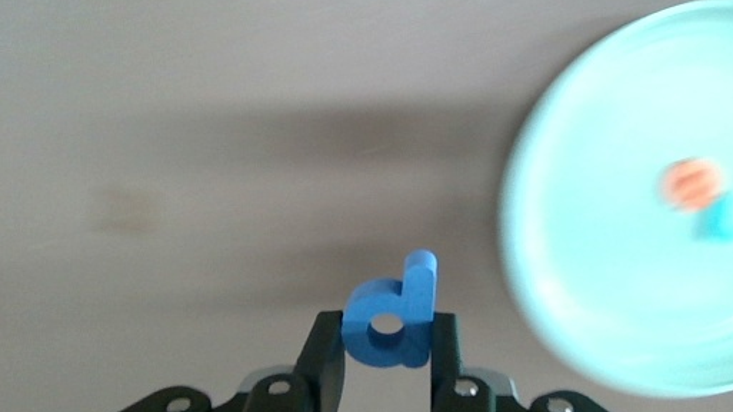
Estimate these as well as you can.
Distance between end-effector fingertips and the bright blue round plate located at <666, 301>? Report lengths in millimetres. 189 mm
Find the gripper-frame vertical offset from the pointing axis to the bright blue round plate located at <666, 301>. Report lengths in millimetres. down 37 mm
